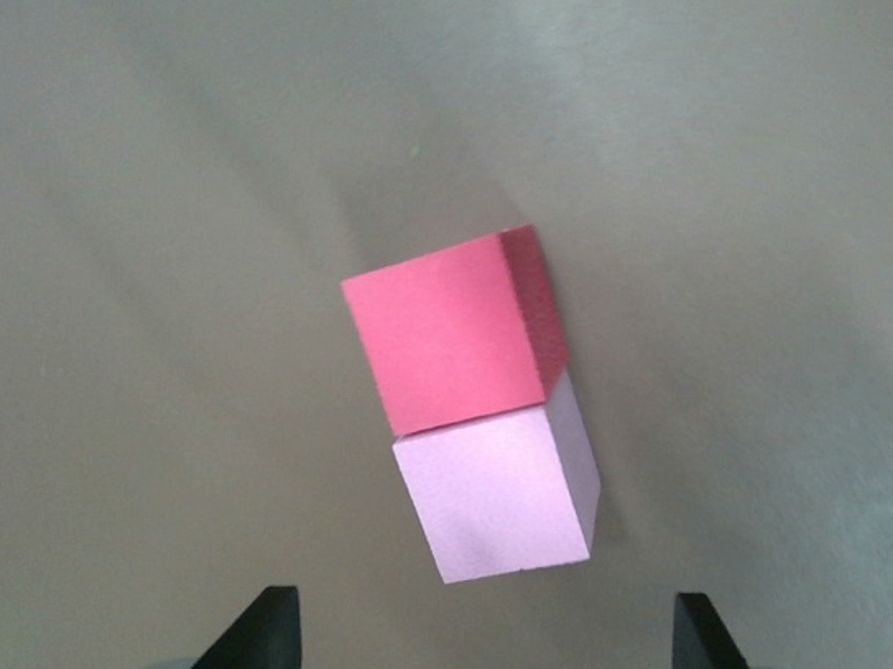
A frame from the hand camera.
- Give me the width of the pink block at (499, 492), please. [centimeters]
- My estimate is 7.5 centimeters.
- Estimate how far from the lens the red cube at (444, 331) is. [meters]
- It's roughly 0.219 meters from the lens.
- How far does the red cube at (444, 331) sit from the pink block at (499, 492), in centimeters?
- That's roughly 6.1 centimeters.
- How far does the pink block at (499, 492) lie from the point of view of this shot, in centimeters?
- That's 23.1 centimeters.
